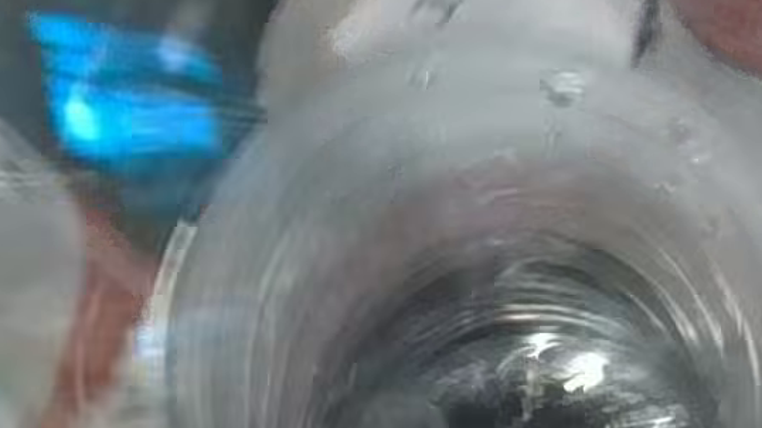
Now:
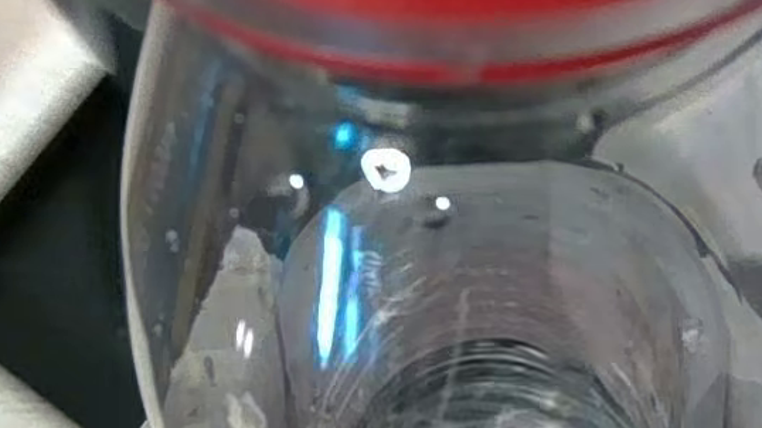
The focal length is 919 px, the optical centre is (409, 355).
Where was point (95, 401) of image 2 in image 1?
out of view
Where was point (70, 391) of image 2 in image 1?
out of view
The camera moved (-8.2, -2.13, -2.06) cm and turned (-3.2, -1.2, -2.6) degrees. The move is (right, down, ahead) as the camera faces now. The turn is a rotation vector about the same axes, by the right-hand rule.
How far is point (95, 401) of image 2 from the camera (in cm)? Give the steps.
Same point in image 1: out of view, so can't triangulate
Depth ≈ 27.0 cm
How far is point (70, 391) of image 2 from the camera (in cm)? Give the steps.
Same point in image 1: out of view, so can't triangulate
Depth ≈ 27.2 cm
